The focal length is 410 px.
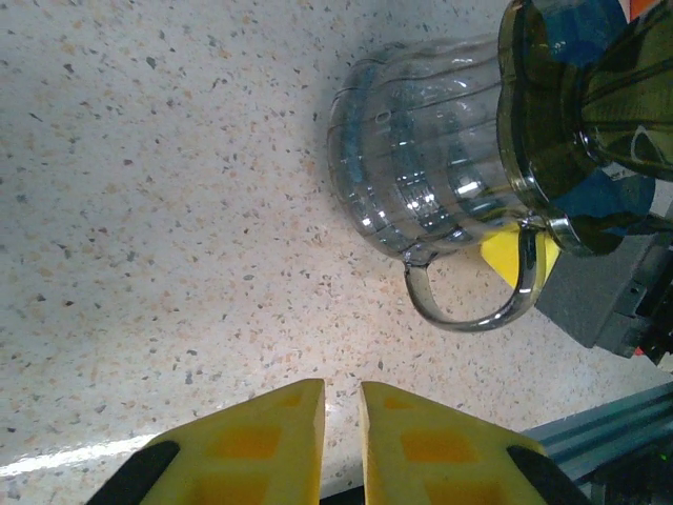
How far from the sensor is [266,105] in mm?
182

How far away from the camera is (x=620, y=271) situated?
177 mm

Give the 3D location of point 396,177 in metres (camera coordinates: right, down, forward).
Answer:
(0.023, -0.028, 0.156)

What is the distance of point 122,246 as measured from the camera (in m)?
0.15

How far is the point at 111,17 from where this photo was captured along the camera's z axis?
0.15m

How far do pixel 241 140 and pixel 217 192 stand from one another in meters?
0.03

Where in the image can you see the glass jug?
[421,168]

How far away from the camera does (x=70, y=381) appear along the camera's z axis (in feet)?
0.47

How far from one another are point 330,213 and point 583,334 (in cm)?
13.2

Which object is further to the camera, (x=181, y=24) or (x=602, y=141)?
(x=181, y=24)

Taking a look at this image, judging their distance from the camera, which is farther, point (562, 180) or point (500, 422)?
point (500, 422)

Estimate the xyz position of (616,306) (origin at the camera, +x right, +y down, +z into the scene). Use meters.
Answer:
(0.127, 0.025, 0.184)

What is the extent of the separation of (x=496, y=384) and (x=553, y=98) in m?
0.21

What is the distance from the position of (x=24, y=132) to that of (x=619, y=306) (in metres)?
0.25

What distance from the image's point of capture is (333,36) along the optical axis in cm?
20.0

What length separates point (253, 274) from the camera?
0.18m

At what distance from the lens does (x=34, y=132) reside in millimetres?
136

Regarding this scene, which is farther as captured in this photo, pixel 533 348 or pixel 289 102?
pixel 533 348
